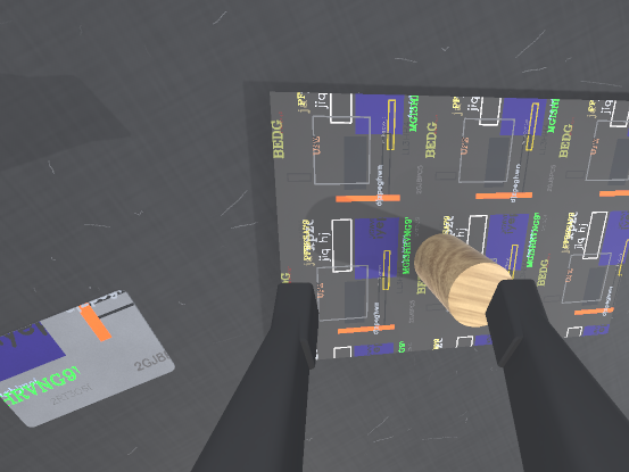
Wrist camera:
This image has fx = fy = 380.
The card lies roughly 7.5 in from the fingertips.
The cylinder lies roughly 2.3 in from the fingertips.
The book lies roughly 4.3 in from the fingertips.
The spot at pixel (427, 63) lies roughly 5.2 in from the fingertips.
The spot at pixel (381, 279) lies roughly 3.8 in from the fingertips.
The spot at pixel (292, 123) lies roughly 4.2 in from the fingertips.
